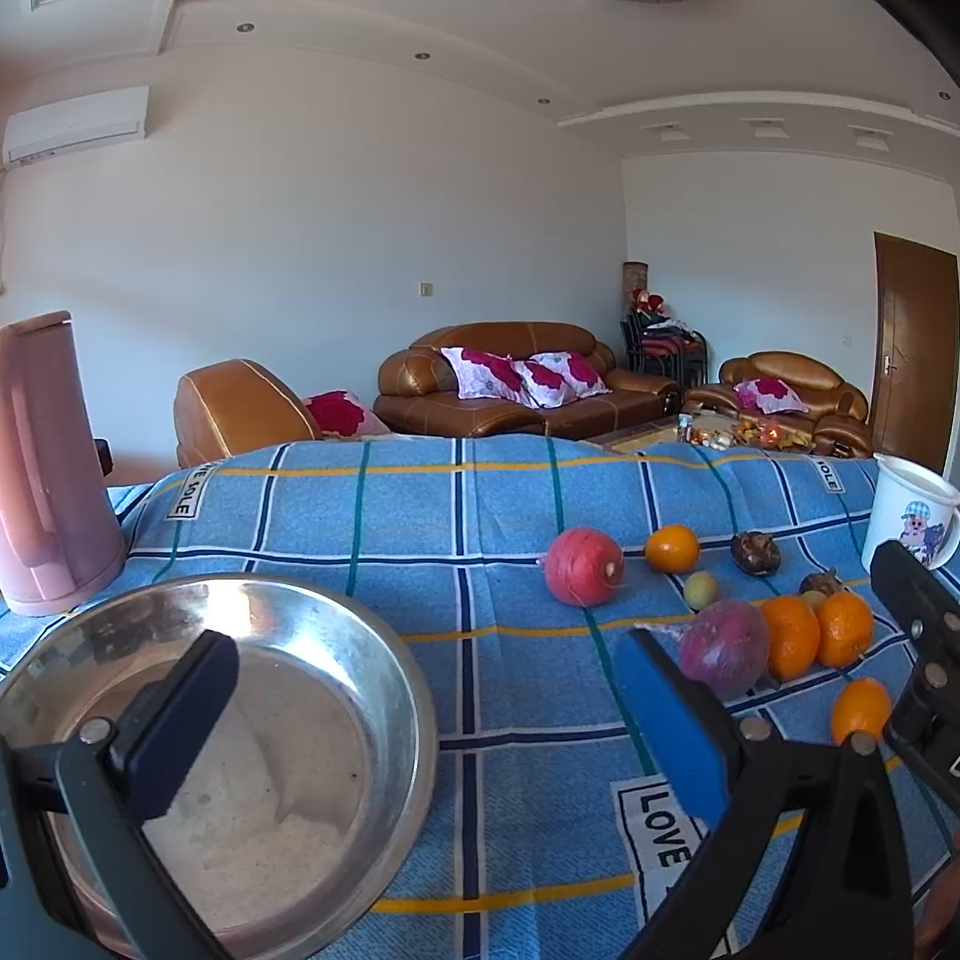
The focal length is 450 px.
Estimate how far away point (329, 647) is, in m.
0.225
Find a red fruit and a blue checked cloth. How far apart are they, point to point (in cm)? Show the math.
Red fruit: pixel (583, 565), depth ≈ 25.4 cm
Blue checked cloth: pixel (435, 531), depth ≈ 33.7 cm
Offset in the image plane ≈ 8.7 cm
Depth offset = 33.7 - 25.4 = 8.3 cm
Total distance = √(offset in the image plane² + depth offset²) = √(8.7² + 8.3²) = 12.0 cm
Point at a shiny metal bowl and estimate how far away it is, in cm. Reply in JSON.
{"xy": [295, 818], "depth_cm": 14.6}
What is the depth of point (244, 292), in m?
2.062
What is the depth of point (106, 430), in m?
1.857
